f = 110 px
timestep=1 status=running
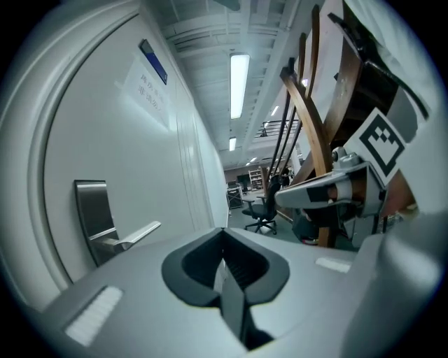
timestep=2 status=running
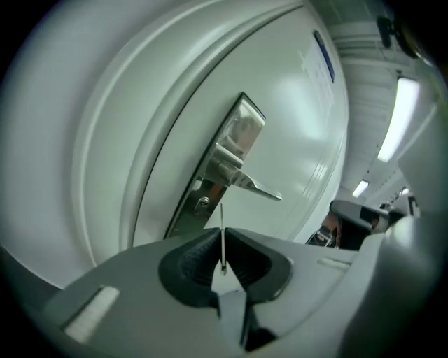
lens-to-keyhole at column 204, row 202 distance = 18 cm
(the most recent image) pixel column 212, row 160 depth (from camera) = 16 cm
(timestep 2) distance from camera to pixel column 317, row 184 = 50 cm
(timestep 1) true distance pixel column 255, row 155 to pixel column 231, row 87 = 285 cm
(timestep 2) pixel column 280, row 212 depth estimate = 37 cm
